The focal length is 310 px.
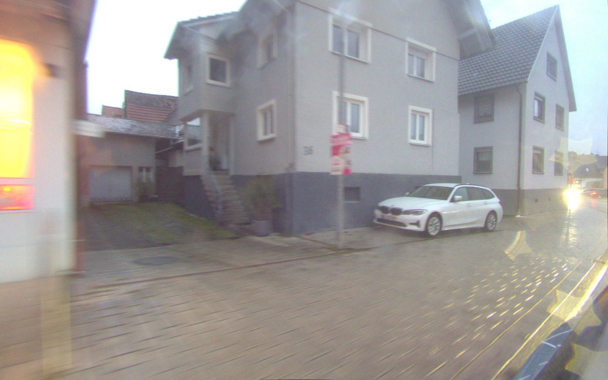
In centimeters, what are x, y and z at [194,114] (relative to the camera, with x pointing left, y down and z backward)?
(441, -289, -1320)

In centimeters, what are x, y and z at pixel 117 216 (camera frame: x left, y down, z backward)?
(755, 119, -1300)

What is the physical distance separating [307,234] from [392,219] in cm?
238

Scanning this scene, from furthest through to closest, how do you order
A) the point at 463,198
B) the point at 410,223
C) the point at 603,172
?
1. the point at 603,172
2. the point at 463,198
3. the point at 410,223

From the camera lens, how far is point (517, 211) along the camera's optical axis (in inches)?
633

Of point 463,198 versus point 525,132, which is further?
point 525,132

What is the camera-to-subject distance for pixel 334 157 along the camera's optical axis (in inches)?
273

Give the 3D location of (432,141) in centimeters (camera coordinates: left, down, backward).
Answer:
(-495, -161, -1176)

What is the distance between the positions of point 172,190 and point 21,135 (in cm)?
1410

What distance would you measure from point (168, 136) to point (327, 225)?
47.1 ft

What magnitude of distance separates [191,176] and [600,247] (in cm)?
1360

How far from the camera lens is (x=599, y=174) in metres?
75.2

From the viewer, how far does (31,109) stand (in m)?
4.03

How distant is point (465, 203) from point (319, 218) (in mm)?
4217

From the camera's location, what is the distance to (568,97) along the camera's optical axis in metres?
20.0

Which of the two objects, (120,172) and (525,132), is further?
(120,172)

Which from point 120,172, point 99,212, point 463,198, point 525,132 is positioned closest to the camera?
point 463,198

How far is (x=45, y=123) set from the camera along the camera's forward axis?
4.11 metres

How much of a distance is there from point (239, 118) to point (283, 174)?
14.8ft

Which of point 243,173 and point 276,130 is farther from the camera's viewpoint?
point 243,173

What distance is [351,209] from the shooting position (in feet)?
31.6

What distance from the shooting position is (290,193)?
864 cm

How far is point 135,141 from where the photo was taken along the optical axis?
61.9 feet
